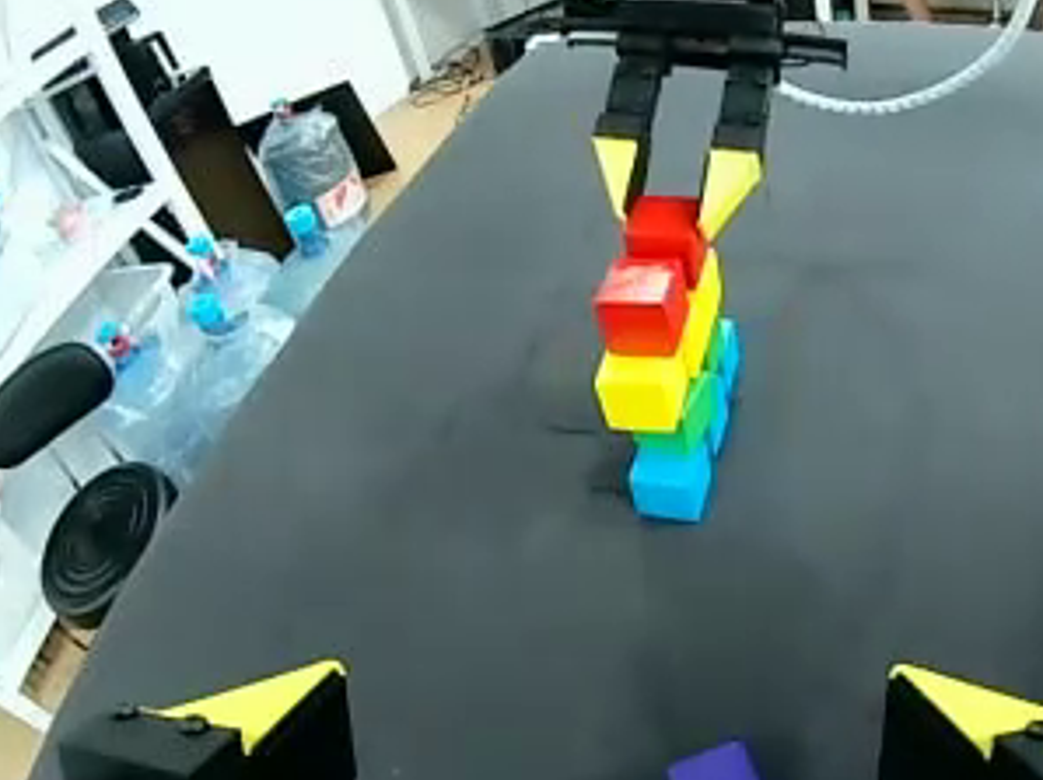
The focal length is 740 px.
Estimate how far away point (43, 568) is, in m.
0.97
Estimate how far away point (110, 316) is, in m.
1.43
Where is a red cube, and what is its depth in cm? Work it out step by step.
Pixel: (642, 295)
Opposite edges: (642, 260), (642, 355)
Size in the image = 355 - 260 = 95 px
Physical size: about 3.9 cm
Distance from the camera = focal length * physical size / size in the image = 740 * 3.9 / 95 = 30.4 cm
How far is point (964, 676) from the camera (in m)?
0.27
